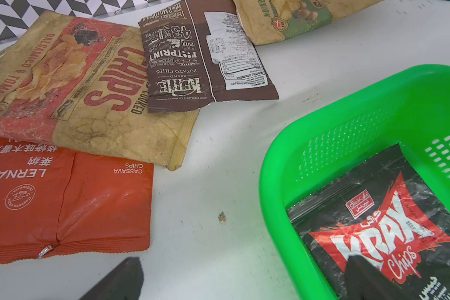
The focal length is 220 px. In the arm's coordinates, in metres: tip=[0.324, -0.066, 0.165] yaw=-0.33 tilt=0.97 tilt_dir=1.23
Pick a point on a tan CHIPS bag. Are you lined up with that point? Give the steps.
Tan CHIPS bag: pixel (72, 87)
Going straight down, the gripper lands at: (228, 261)
Error right in the image ≈ -0.190 m
Error up in the image ≈ 0.173 m
Image right, in the arm's axes = (cos(yaw), sin(yaw)) = (cos(-0.33), sin(-0.33)) = (0.946, -0.324)
Image up, in the arm's axes = (-sin(yaw), cos(yaw)) = (0.324, 0.946)
Move = error right × image right + error up × image up = -0.190 × (0.946, -0.324) + 0.173 × (0.324, 0.946) = (-0.124, 0.225) m
Goal = tip + move = (0.324, -0.066) + (-0.124, 0.225) = (0.200, 0.159) m
Length of the move = √((-0.124)² + 0.225²) = 0.257 m
Lined up (within 0.02 m)? 0.257 ≥ 0.02, so no
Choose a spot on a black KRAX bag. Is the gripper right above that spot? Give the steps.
Black KRAX bag: pixel (391, 233)
Going straight down, the gripper lands at: (228, 261)
Error right in the image ≈ 0.175 m
Error up in the image ≈ 0.025 m
Image right, in the arm's axes = (cos(yaw), sin(yaw)) = (cos(-0.33), sin(-0.33)) = (0.946, -0.324)
Image up, in the arm's axes = (-sin(yaw), cos(yaw)) = (0.324, 0.946)
Move = error right × image right + error up × image up = 0.175 × (0.946, -0.324) + 0.025 × (0.324, 0.946) = (0.174, -0.033) m
Goal = tip + move = (0.324, -0.066) + (0.174, -0.033) = (0.498, -0.099) m
Length of the move = √(0.174² + (-0.033)²) = 0.177 m
Lined up (within 0.02 m)? 0.177 ≥ 0.02, so no
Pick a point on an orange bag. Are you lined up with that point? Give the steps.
Orange bag: pixel (38, 199)
Going straight down, the gripper lands at: (228, 261)
Error right in the image ≈ -0.193 m
Error up in the image ≈ 0.051 m
Image right, in the arm's axes = (cos(yaw), sin(yaw)) = (cos(-0.33), sin(-0.33)) = (0.946, -0.324)
Image up, in the arm's axes = (-sin(yaw), cos(yaw)) = (0.324, 0.946)
Move = error right × image right + error up × image up = -0.193 × (0.946, -0.324) + 0.051 × (0.324, 0.946) = (-0.166, 0.111) m
Goal = tip + move = (0.324, -0.066) + (-0.166, 0.111) = (0.158, 0.045) m
Length of the move = √((-0.166)² + 0.111²) = 0.200 m
Lined up (within 0.02 m)? 0.200 ≥ 0.02, so no
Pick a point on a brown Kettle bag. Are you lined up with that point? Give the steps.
Brown Kettle bag: pixel (206, 57)
Going straight down, the gripper lands at: (228, 261)
Error right in the image ≈ -0.030 m
Error up in the image ≈ 0.227 m
Image right, in the arm's axes = (cos(yaw), sin(yaw)) = (cos(-0.33), sin(-0.33)) = (0.946, -0.324)
Image up, in the arm's axes = (-sin(yaw), cos(yaw)) = (0.324, 0.946)
Move = error right × image right + error up × image up = -0.030 × (0.946, -0.324) + 0.227 × (0.324, 0.946) = (0.045, 0.224) m
Goal = tip + move = (0.324, -0.066) + (0.045, 0.224) = (0.369, 0.158) m
Length of the move = √(0.045² + 0.224²) = 0.228 m
Lined up (within 0.02 m)? 0.228 ≥ 0.02, so no
